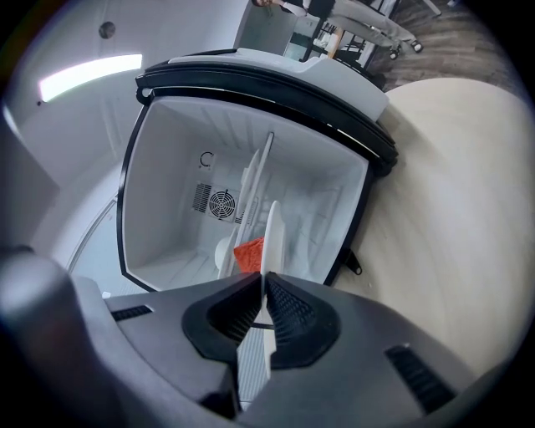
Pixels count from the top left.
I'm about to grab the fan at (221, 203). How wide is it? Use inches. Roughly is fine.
3 inches.

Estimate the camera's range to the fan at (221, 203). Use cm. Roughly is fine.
37 centimeters.

